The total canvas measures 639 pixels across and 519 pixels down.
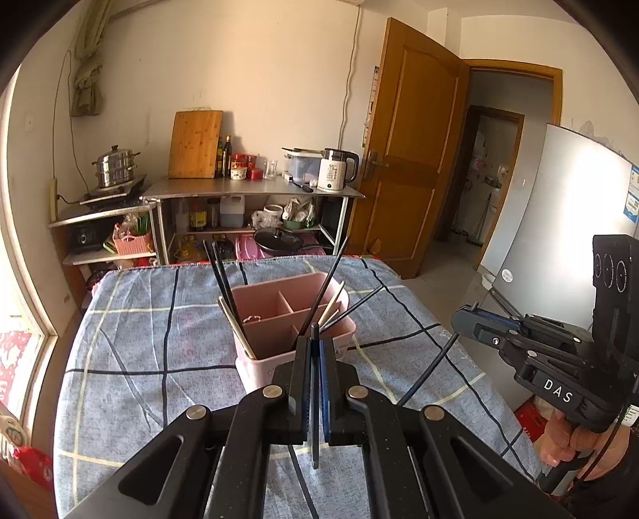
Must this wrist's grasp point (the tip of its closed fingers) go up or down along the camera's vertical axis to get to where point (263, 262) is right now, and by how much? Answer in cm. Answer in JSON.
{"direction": "up", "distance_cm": 7.7}

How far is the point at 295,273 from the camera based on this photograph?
58.5cm

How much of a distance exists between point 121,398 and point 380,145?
5.207ft

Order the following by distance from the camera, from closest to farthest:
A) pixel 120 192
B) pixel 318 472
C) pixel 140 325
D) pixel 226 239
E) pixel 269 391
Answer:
pixel 269 391 < pixel 318 472 < pixel 140 325 < pixel 120 192 < pixel 226 239

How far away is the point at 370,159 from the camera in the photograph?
132.3 centimetres

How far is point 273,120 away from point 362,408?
5.461 feet

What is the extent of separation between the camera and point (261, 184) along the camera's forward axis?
128.2cm

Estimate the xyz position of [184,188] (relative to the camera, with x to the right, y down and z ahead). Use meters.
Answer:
(-0.684, -0.473, 1.080)

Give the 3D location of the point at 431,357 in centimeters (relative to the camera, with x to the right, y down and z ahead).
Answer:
(22.1, 14.9, 41.8)

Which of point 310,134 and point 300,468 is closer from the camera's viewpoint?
point 300,468

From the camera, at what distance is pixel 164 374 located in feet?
1.003

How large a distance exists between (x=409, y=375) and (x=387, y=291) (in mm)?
251

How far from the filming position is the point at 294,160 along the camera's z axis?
1336 millimetres

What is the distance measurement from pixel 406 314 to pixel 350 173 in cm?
100.7

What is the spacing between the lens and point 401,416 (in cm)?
7.1

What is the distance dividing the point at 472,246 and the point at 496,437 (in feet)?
12.396

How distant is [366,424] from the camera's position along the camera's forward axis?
0.067 m

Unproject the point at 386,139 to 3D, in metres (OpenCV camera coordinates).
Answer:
(0.425, -0.851, 1.272)

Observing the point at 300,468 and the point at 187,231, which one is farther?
the point at 187,231

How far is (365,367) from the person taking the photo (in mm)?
386

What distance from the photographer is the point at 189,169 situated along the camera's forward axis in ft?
4.097

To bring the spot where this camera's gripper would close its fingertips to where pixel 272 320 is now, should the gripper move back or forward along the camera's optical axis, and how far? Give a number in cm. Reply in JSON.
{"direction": "forward", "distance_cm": 15.9}

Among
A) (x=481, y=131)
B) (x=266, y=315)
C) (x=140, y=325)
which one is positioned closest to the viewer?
(x=266, y=315)

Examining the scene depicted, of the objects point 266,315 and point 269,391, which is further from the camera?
point 266,315

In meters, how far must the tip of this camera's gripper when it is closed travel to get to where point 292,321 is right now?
0.178

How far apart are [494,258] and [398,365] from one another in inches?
107.63

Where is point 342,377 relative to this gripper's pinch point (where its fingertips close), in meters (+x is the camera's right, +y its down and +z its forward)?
(0.010, 0.003, -0.041)
